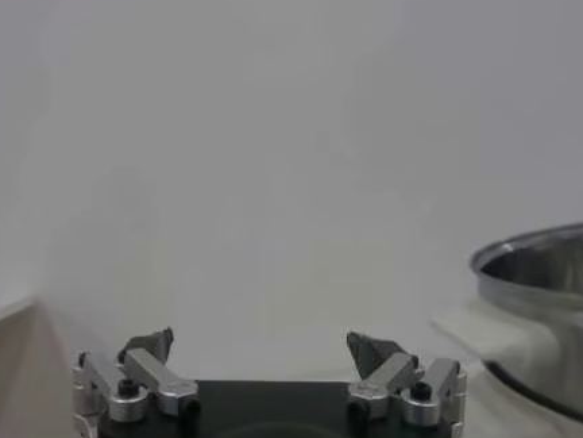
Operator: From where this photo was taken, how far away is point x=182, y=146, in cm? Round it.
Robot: 67cm
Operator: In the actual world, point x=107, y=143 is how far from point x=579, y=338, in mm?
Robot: 635mm
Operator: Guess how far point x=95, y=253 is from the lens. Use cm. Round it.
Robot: 68cm
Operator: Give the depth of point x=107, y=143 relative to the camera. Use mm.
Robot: 672mm
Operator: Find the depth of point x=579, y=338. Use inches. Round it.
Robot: 10in
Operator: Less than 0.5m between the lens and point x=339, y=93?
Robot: no
